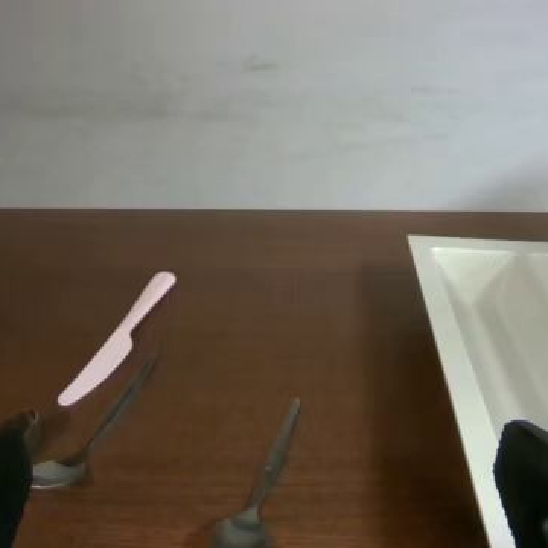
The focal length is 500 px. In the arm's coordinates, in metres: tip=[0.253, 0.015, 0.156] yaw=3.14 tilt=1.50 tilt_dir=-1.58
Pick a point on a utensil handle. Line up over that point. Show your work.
Utensil handle: pixel (162, 282)
Going straight down, the gripper lands: below the image
Gap right in the image: about -0.097 m
Gap up in the image: about 0.329 m
Image right, in the arm's axes = (cos(yaw), sin(yaw)) = (cos(3.14), sin(3.14)) = (-1.000, 0.002)
Image up, in the arm's axes = (-sin(yaw), cos(yaw)) = (-0.002, -1.000)
Move = gap right * image right + gap up * image up = -0.097 * (-1.000, 0.002) + 0.329 * (-0.002, -1.000) = (0.096, -0.329) m
New position = tip + move = (0.253, 0.015) + (0.096, -0.329) = (0.349, -0.314) m
Distance to move = sqrt(0.096^2 + (-0.329)^2) = 0.343 m
Already lined up (within 0.02 m)? 0.343 >= 0.02, so no
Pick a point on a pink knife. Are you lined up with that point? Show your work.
Pink knife: pixel (117, 347)
Going straight down, the gripper lands: below the image
Gap right in the image: about -0.114 m
Gap up in the image: about 0.237 m
Image right, in the arm's axes = (cos(yaw), sin(yaw)) = (cos(3.14), sin(3.14)) = (-1.000, 0.002)
Image up, in the arm's axes = (-sin(yaw), cos(yaw)) = (-0.002, -1.000)
Move = gap right * image right + gap up * image up = -0.114 * (-1.000, 0.002) + 0.237 * (-0.002, -1.000) = (0.114, -0.237) m
New position = tip + move = (0.253, 0.015) + (0.114, -0.237) = (0.367, -0.222) m
Distance to move = sqrt(0.114^2 + (-0.237)^2) = 0.263 m
Lined up (within 0.02 m)? 0.263 >= 0.02, so no
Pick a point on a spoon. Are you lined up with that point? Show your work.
Spoon: pixel (239, 525)
Going straight down, the gripper lands: below the image
Gap right in the image: about -0.014 m
Gap up in the image: about 0.092 m
Image right, in the arm's axes = (cos(yaw), sin(yaw)) = (cos(3.14), sin(3.14)) = (-1.000, 0.002)
Image up, in the arm's axes = (-sin(yaw), cos(yaw)) = (-0.002, -1.000)
Move = gap right * image right + gap up * image up = -0.014 * (-1.000, 0.002) + 0.092 * (-0.002, -1.000) = (0.014, -0.092) m
New position = tip + move = (0.253, 0.015) + (0.014, -0.092) = (0.267, -0.077) m
Distance to move = sqrt(0.014^2 + (-0.092)^2) = 0.093 m
Lined up (within 0.02 m)? 0.093 >= 0.02, so no
